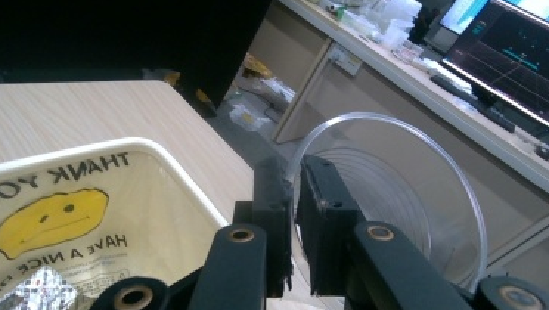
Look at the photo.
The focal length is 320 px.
3D distance between the bag at 61,210 and the crumpled foil scrap at 34,298 ... 81 millimetres.
distance from camera to the crumpled foil scrap at 34,298 ... 259 millimetres.
distance from the spot at 11,291 to the spot at 478,45 ... 1870 millimetres.
